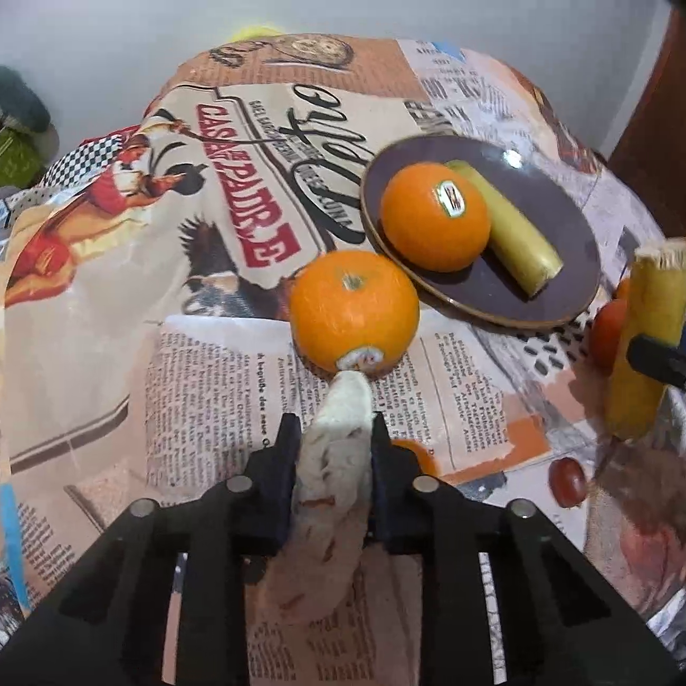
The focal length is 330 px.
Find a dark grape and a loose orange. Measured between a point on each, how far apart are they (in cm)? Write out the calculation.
Dark grape: pixel (567, 482), depth ≈ 12.2 cm
Loose orange: pixel (355, 312), depth ≈ 13.6 cm
Difference in the image plane ≈ 13.8 cm
Depth difference = 13.6 − 12.2 = 1.4 cm
Distance = √(difference in the image plane² + depth difference²) = √(13.8² + 1.4²) = 13.9 cm
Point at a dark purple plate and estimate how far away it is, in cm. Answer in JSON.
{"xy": [555, 238], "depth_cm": 20.9}
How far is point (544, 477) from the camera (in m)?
0.135
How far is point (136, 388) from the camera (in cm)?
15.5
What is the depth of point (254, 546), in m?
0.064
